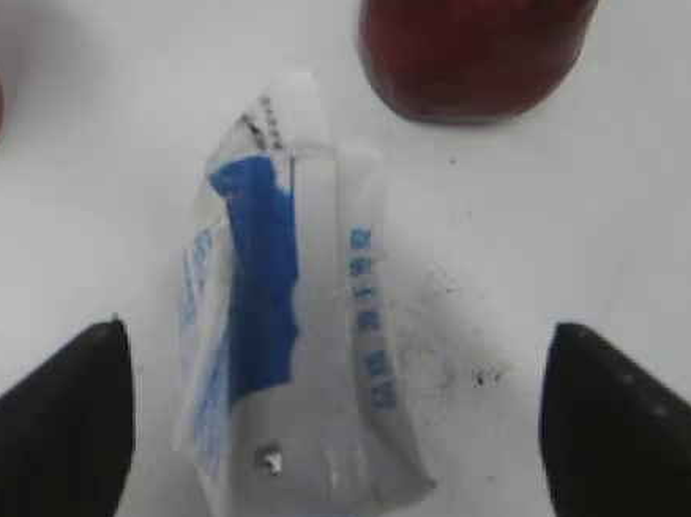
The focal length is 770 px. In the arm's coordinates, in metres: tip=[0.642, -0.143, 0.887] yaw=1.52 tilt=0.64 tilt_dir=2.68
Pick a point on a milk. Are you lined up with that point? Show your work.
Milk: pixel (291, 358)
Where the gripper would land if it went straight down: (326, 384)
Offset right in the image ≈ -0.005 m
Offset up in the image ≈ 0.005 m
Image right, in the arm's axes = (cos(yaw), sin(yaw)) = (cos(1.52), sin(1.52)) = (0.051, 0.999)
Image up, in the arm's axes = (-sin(yaw), cos(yaw)) = (-0.999, 0.051)
Move = offset right × image right + offset up × image up = -0.005 × (0.051, 0.999) + 0.005 × (-0.999, 0.051) = (-0.005, -0.005) m
Goal = tip + move = (0.642, -0.143) + (-0.005, -0.005) = (0.637, -0.148) m
Length of the move = √((-0.005)² + (-0.005)²) = 0.007 m
Lined up (within 0.02 m)? 0.007 < 0.02, so yes
